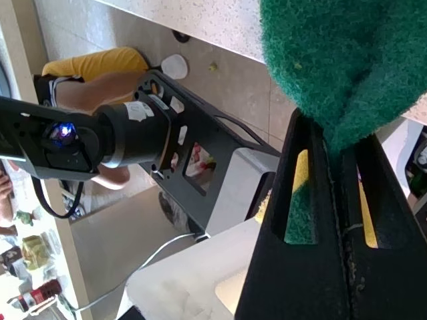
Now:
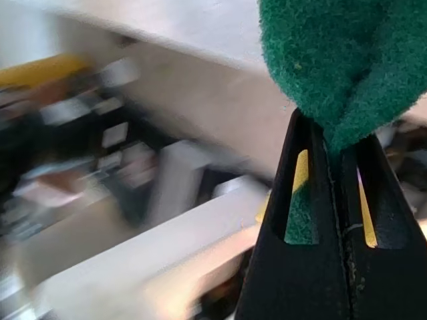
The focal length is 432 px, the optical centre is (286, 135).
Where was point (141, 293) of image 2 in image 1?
[214, 293]
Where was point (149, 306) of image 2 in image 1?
[221, 306]
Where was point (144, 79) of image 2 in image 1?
[193, 77]
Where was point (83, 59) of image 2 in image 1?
[136, 56]
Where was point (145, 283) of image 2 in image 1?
[218, 285]
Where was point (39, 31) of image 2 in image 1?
[96, 27]
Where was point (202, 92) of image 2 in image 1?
[249, 93]
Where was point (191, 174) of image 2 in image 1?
[251, 179]
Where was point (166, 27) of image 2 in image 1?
[239, 38]
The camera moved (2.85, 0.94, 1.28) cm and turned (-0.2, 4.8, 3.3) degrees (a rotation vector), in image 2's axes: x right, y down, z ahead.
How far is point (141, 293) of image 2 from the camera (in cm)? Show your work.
Same point in image 1: (214, 293)
Lens distortion: small
Corrected for the turn = (214, 293) rotated by (0.2, -4.8, -3.3) degrees = (186, 299)
Disparity in x = 186 - 141 = 45 px
Pixels from centre = 186 - 286 = -100 px
Depth = (focal length · move right - pixels from centre · move ahead) / disparity = (432 · 2.85 - (-100) · 1.28) / 45 = (1231.2 - (-128)) / 45 = 1359.2 / 45 = 30.2 cm
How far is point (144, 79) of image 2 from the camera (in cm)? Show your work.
Same point in image 1: (193, 77)
Lens distortion: small
Corrected for the turn = (193, 77) rotated by (0.2, -4.8, -3.3) degrees = (151, 81)
Disparity in x = 151 - 144 = 7 px, too small to triangulate
Estimated depth ≈ 198.7 cm
